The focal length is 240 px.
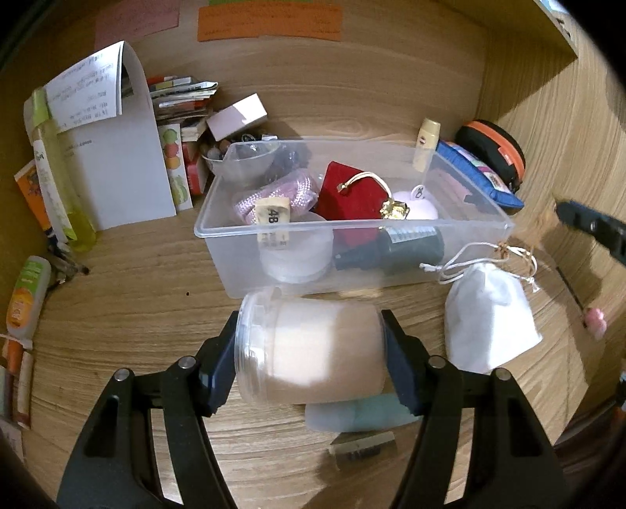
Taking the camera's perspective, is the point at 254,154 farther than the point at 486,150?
No

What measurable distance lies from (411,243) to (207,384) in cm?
15.1

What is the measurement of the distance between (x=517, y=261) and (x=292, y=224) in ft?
1.032

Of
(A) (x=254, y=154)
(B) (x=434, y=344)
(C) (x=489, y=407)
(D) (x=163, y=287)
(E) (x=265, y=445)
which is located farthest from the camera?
(A) (x=254, y=154)

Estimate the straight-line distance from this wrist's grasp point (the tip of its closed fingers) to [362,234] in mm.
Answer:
59

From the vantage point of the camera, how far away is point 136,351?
13.7cm

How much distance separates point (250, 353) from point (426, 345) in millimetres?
139

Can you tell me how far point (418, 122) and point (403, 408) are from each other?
0.444m

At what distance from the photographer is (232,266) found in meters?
0.156

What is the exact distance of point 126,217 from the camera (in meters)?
0.236

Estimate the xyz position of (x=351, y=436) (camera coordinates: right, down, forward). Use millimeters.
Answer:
(24, 112, 115)

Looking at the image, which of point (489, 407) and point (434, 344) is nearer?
point (489, 407)

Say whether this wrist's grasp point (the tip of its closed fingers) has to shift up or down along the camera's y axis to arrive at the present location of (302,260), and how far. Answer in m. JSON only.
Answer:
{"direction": "up", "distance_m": 0.030}

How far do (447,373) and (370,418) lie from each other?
0.075 metres

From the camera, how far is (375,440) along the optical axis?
9.5cm

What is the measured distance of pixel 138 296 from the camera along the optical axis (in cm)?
17.2

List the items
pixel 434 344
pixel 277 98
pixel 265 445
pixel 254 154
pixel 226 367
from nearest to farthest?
pixel 226 367 < pixel 265 445 < pixel 434 344 < pixel 254 154 < pixel 277 98

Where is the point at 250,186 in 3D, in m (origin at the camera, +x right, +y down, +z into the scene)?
(-0.076, -0.082, 0.280)

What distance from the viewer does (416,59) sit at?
0.280m

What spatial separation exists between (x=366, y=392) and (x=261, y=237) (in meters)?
0.101

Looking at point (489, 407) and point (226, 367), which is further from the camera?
point (226, 367)

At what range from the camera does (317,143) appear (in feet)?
0.814

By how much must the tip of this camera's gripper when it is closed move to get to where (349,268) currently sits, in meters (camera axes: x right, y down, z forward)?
(0.027, -0.024, 0.045)

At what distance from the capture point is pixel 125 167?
0.643 feet

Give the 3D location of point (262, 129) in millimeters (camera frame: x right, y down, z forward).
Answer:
(-77, -190, 328)

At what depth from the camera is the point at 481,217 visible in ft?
0.647

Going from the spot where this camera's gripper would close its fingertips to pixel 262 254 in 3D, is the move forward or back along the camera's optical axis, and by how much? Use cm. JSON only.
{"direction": "forward", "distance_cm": 2.0}
